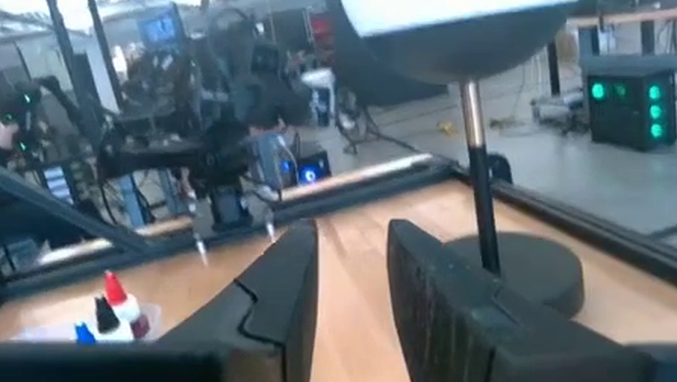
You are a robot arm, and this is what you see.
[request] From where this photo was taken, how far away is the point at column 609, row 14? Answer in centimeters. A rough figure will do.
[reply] 357 cm.
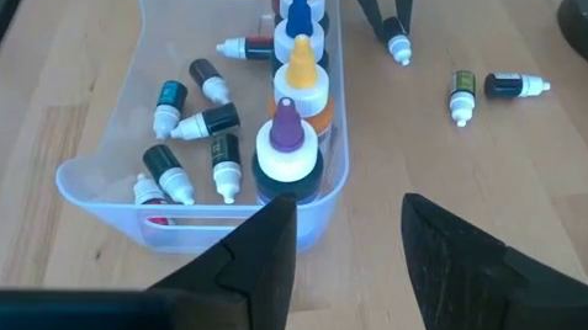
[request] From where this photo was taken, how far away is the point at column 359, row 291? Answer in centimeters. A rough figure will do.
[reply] 24 cm.
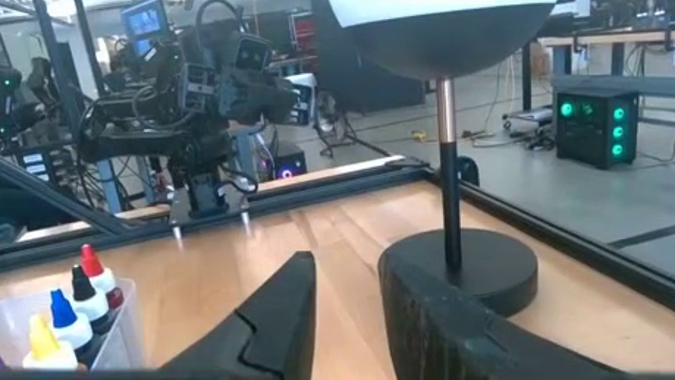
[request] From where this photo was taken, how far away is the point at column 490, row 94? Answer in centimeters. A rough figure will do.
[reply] 531 cm.
